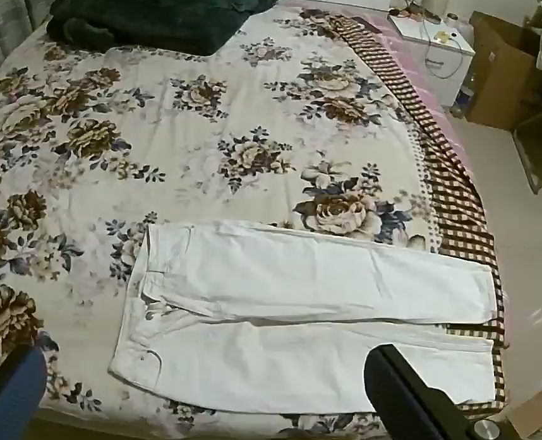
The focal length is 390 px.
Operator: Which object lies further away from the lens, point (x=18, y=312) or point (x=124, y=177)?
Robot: Point (x=124, y=177).
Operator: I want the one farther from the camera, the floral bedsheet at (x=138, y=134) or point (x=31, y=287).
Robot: The floral bedsheet at (x=138, y=134).
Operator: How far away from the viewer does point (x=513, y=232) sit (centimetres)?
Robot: Approximately 165.7 centimetres.
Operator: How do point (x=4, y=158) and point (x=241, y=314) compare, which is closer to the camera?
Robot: Point (x=241, y=314).
